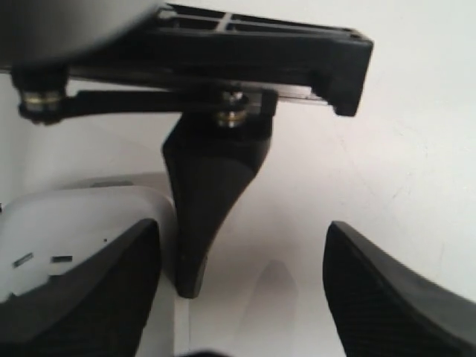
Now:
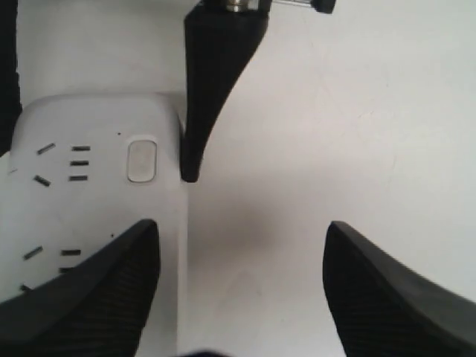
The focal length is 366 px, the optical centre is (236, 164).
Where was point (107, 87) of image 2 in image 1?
[101, 168]
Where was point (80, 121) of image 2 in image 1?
[62, 225]
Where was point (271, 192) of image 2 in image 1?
[288, 296]
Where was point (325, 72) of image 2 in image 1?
[348, 145]
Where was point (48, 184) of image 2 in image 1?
hidden
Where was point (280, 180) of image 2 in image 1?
[298, 281]
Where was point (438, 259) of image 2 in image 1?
out of view
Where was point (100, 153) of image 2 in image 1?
hidden
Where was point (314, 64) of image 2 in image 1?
[336, 135]
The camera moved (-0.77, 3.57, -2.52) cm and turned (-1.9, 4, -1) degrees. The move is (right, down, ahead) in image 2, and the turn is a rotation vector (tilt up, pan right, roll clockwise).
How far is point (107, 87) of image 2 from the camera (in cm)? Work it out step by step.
In image 1: (101, 168)
Lens distortion: small
With the camera's turn undone = (101, 168) rotated by (1.9, -4, 1) degrees = (71, 153)
Shift in y = 153 − 87 = 66 px
Pixels from centre = 153 − 164 = -11 px
Depth = (focal length × move down − pixels from centre × move ahead) / shift = (366 × 3.57 − (-11) × (-2.52)) / 66 = (1306.62 − 27.72) / 66 = 1278.9 / 66 = 19.4 cm
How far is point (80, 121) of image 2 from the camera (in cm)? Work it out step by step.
In image 1: (62, 225)
Lens distortion: small
With the camera's turn undone = (62, 225) rotated by (1.9, -4, 1) degrees = (30, 211)
Shift in y = 211 − 121 = 90 px
Pixels from centre = 211 − 164 = 47 px
Depth = (focal length × move down − pixels from centre × move ahead) / shift = (366 × 3.57 − 47 × (-2.52)) / 90 = (1306.62 − (-118.44)) / 90 = 1425.06 / 90 = 15.8 cm
